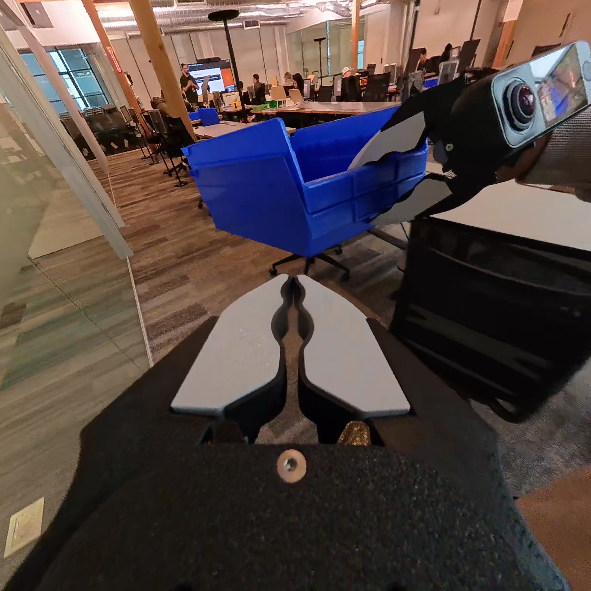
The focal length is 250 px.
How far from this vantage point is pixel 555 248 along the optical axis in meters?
0.476

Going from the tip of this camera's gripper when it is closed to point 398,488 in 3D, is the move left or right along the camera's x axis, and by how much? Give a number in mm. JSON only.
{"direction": "right", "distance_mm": 20}

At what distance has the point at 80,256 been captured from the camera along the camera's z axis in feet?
9.401

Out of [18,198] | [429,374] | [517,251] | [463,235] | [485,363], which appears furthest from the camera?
[18,198]

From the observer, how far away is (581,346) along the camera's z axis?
58.5cm

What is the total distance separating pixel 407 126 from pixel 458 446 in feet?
0.886

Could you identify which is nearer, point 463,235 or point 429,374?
point 429,374

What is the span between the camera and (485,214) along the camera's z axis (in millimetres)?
598

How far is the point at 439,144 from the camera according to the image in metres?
0.236

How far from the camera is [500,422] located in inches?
44.40

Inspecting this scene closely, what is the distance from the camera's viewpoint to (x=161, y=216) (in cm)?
356.3

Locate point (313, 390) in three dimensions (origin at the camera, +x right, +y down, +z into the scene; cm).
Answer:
(0.5, 2.6, 6.9)

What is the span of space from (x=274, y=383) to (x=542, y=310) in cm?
77.1

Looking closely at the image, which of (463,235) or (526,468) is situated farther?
(526,468)

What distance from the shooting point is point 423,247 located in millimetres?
679

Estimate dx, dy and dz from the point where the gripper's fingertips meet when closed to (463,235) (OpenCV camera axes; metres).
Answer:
(0.390, -0.131, 0.432)

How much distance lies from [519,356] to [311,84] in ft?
19.524

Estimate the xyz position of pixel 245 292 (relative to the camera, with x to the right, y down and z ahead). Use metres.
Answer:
(-0.418, -0.024, 2.060)

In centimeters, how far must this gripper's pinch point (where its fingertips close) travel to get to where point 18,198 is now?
400.4

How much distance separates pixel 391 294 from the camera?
6.036 ft

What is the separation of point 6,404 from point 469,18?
847.2 centimetres

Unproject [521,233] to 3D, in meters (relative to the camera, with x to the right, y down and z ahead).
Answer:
(0.482, -0.133, 0.528)

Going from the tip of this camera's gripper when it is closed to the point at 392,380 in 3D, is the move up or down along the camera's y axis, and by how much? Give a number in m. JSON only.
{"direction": "down", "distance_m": 0.034}

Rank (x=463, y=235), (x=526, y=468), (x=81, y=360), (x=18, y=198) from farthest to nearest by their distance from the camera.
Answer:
(x=18, y=198) > (x=81, y=360) > (x=526, y=468) > (x=463, y=235)

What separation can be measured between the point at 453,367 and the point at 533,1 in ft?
26.090

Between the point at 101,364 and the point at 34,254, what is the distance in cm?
245.7

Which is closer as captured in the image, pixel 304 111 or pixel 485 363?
pixel 485 363
